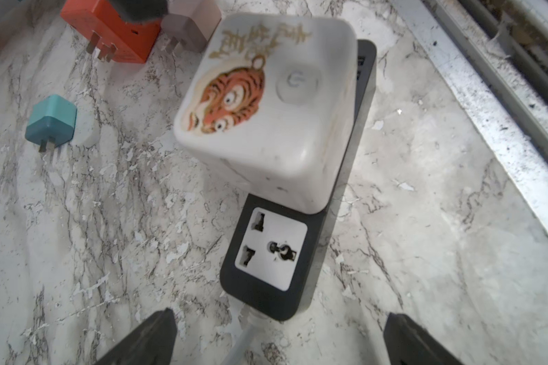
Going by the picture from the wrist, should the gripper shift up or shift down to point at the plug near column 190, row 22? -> up
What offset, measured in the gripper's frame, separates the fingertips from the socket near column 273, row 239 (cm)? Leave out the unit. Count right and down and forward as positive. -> [-0.2, -0.8, 4.1]
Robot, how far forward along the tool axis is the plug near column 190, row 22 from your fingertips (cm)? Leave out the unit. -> 19.5
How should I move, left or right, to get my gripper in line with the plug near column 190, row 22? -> left
